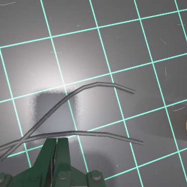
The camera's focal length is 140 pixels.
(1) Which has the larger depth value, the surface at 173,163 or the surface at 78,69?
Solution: The surface at 173,163
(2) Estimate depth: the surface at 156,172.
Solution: ~0.172 m
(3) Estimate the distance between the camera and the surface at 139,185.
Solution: ~0.165 m
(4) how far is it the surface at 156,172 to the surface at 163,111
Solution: ~0.072 m
